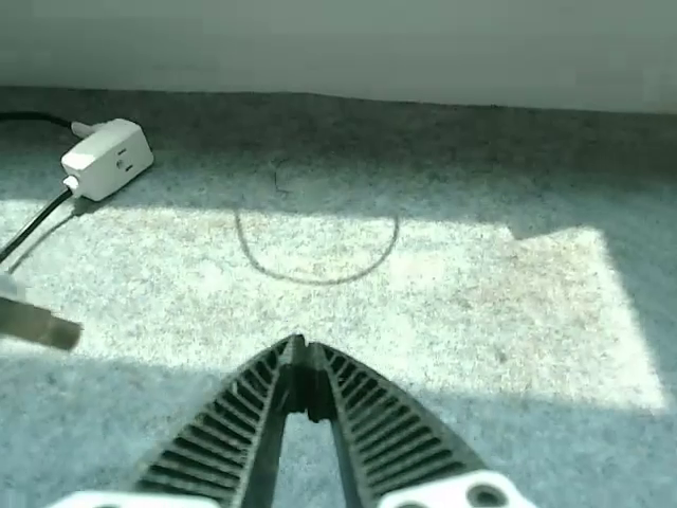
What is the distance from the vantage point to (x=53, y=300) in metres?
0.246

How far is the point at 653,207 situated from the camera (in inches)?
11.94

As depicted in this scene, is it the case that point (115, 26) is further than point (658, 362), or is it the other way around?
point (115, 26)

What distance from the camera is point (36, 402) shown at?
21.0cm

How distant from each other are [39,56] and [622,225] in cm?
43.2

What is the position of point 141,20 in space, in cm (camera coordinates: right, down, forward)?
(-15.1, -16.7, 34.3)

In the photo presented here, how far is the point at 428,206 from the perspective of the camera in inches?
11.72

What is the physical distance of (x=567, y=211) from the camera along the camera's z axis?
29.9cm

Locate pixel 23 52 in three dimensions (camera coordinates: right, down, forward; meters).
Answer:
(-0.250, -0.155, 0.363)

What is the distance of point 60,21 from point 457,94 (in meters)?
0.298

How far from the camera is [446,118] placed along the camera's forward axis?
36.0 cm

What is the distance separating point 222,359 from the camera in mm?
226

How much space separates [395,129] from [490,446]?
0.749ft

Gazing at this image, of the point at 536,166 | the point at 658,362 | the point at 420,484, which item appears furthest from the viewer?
the point at 536,166

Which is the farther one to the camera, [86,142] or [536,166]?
[536,166]

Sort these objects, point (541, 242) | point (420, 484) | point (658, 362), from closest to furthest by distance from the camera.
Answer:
1. point (420, 484)
2. point (658, 362)
3. point (541, 242)

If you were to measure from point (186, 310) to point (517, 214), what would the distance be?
20.1 centimetres

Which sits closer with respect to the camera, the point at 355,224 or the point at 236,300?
the point at 236,300

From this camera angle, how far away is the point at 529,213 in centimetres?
29.7

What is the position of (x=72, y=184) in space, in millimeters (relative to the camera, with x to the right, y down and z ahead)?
(-162, -41, 279)

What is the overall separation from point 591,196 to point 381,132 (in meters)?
0.147

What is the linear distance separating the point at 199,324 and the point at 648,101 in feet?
1.189

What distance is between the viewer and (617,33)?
32.9 centimetres
